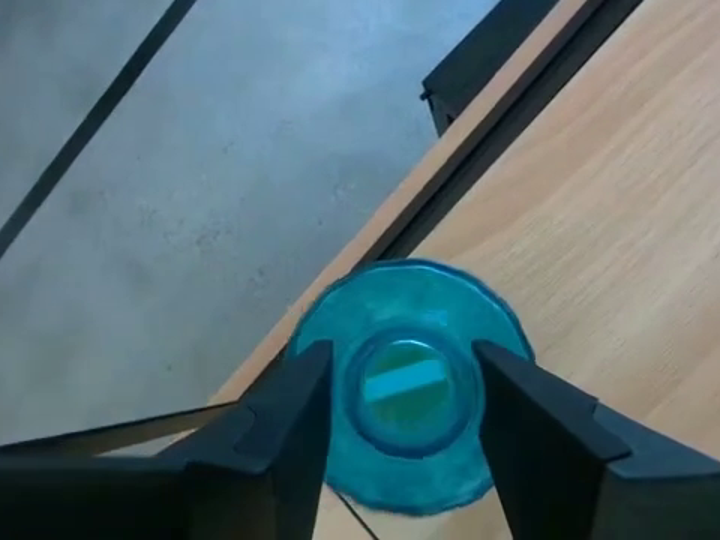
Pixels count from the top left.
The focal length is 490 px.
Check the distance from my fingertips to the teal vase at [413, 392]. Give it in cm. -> 1.1
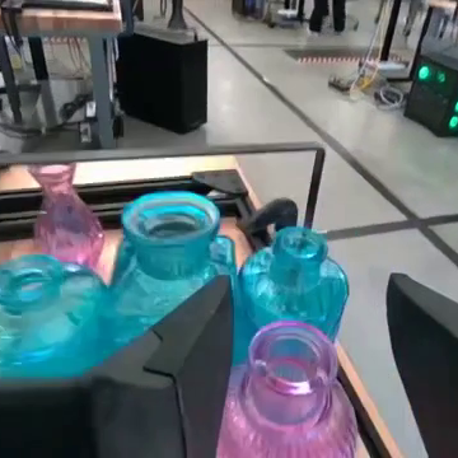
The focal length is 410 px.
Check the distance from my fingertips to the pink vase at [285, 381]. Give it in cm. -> 6.1
